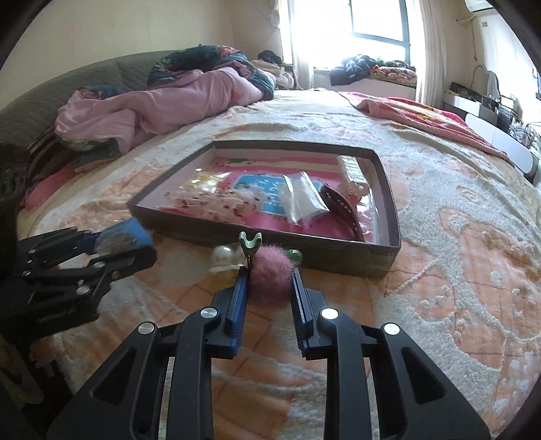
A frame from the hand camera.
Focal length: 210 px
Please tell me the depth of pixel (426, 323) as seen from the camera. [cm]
Approximately 11.0 centimetres

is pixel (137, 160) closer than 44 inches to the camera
Yes

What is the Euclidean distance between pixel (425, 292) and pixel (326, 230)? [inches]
Approximately 4.6 inches

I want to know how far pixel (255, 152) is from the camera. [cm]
Approximately 36.2 centimetres

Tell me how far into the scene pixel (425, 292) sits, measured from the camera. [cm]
Approximately 13.4 centimetres

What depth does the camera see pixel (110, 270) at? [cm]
Approximately 10.0 centimetres

